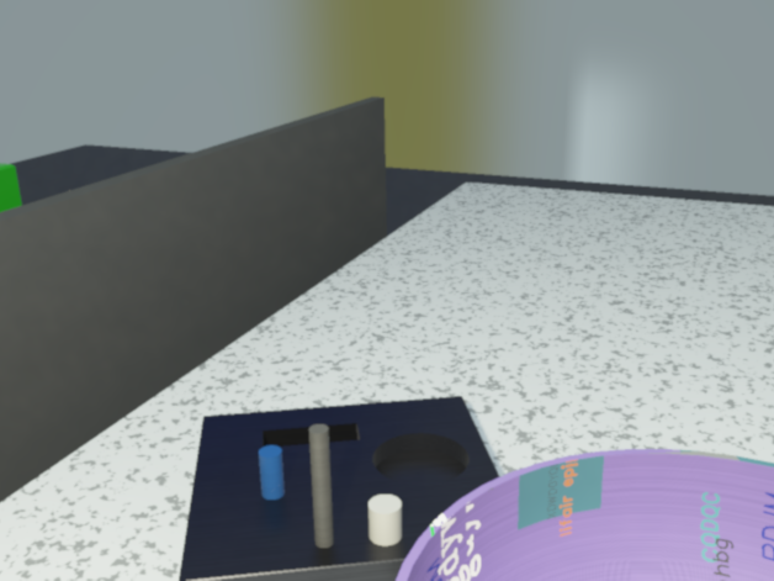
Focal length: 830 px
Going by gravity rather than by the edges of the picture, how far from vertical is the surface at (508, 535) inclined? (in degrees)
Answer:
11 degrees.
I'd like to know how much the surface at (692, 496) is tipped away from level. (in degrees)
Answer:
85 degrees.
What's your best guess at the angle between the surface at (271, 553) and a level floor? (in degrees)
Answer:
0 degrees.
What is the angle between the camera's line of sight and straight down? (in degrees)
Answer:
69 degrees.
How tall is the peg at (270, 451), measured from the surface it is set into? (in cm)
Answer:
2.4cm.
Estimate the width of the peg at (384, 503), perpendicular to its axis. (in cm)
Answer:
1.5cm.
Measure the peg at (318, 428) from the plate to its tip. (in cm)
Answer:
5.9cm.
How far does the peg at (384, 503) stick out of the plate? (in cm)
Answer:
1.7cm.
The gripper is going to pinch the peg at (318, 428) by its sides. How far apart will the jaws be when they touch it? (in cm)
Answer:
0.8cm.
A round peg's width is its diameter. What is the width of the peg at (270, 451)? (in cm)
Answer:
1.1cm.
